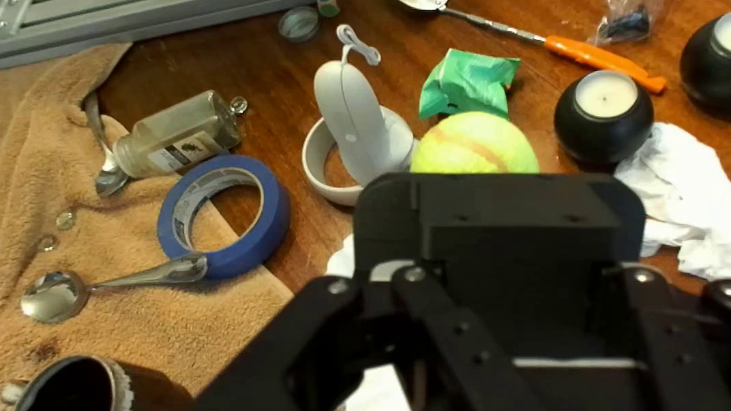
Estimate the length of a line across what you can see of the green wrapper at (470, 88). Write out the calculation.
Physical span ≈ 6.6 cm
Edges: (425, 82), (506, 94)
Apparent span = √((506 - 425)² + (94 - 82)²) = 82 px
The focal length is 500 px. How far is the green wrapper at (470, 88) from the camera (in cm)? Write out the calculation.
Distance from the camera = focal length × physical span / apparent span = 500 × 6.6 / 82 = 40.2 cm
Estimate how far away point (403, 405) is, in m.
0.329
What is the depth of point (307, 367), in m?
0.095
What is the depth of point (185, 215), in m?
0.428
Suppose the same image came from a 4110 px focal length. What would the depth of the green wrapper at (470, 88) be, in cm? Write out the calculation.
Distance from the camera = focal length × physical span / apparent span = 4110 × 6.6 / 82 = 330.8 cm
